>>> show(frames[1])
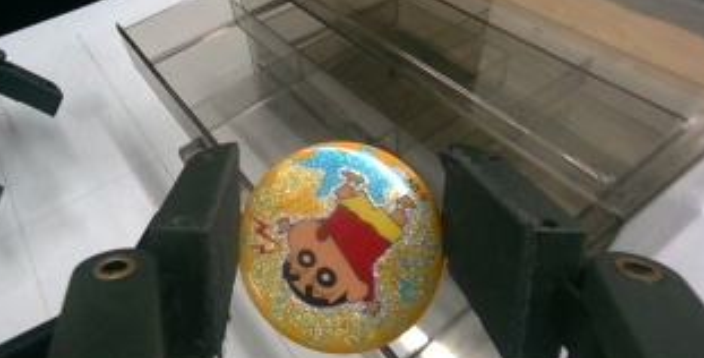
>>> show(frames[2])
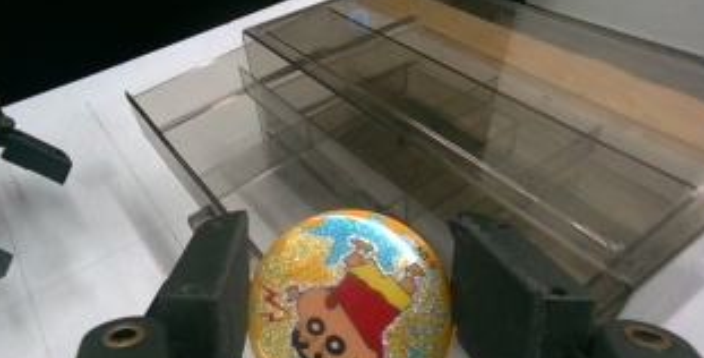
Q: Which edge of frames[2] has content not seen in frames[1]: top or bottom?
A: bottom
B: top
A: B: top
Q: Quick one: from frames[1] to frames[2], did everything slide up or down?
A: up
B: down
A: B: down
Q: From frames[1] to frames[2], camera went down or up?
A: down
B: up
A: B: up
